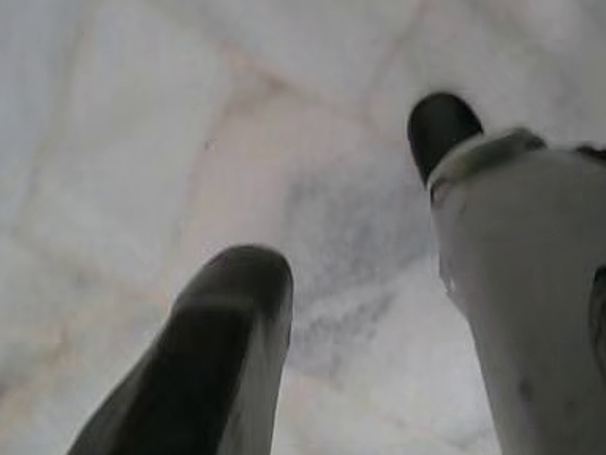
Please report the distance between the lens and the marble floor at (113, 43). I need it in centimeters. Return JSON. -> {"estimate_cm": 62.8}
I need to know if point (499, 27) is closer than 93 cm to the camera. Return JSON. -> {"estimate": true}
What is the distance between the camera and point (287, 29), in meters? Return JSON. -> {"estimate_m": 0.603}
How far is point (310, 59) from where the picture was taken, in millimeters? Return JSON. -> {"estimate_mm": 605}
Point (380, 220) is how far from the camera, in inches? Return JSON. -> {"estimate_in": 24.5}
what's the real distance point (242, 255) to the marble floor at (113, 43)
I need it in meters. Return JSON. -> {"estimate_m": 0.585}
